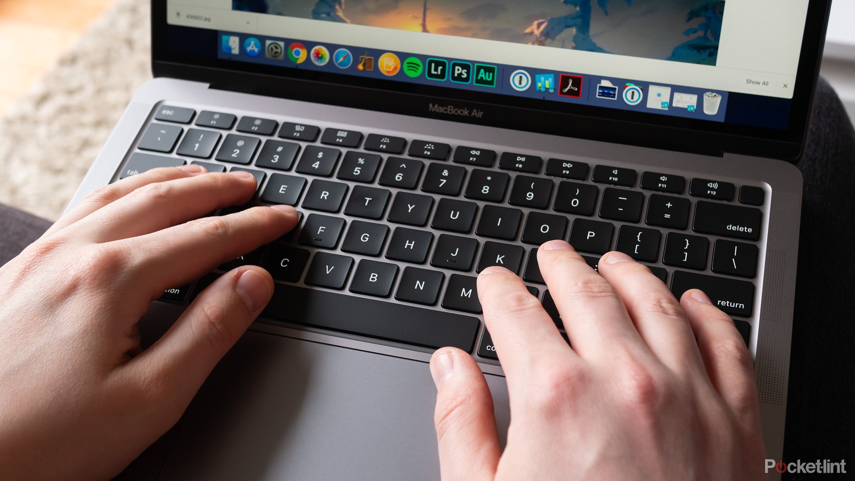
camera range to the point at (578, 91) = 0.352 m
viewer distance to the black keyboard key @ (372, 318) = 0.307 m
viewer distance to the point at (551, 7) = 0.340 m
camera range to the point at (324, 304) = 0.312 m
the point at (369, 53) depth from viewpoint = 0.366 m
Euclidean the point at (324, 304)–the black keyboard key @ (372, 318) = 0.022 m
